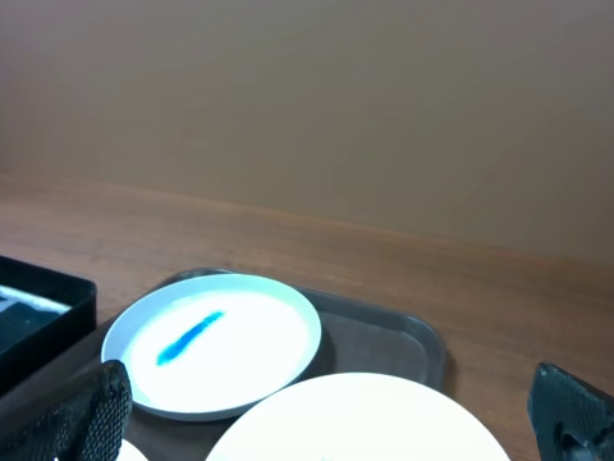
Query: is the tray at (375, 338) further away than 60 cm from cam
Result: no
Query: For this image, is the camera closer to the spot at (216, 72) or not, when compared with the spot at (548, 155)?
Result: no
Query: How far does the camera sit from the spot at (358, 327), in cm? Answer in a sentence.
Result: The camera is 40.9 cm from the spot at (358, 327).
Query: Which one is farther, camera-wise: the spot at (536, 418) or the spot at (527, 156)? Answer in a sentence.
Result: That would be the spot at (527, 156).
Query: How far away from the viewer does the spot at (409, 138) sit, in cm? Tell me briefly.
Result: Approximately 56.7 cm.
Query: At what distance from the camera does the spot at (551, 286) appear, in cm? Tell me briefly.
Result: Around 48.5 cm.
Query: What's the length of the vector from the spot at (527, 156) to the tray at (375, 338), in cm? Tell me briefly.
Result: Best guess: 32.3 cm.
